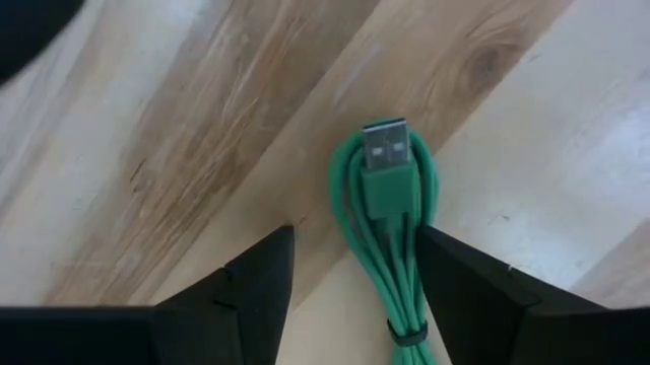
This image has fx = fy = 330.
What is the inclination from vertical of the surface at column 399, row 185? 85 degrees
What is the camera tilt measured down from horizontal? 69 degrees
